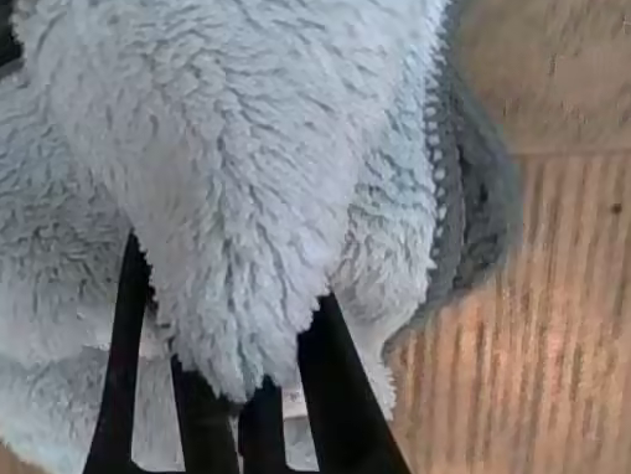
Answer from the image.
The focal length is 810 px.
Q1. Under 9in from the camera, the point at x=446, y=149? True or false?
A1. true

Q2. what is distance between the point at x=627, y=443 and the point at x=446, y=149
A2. about 3.5in

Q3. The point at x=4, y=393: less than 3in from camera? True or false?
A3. false

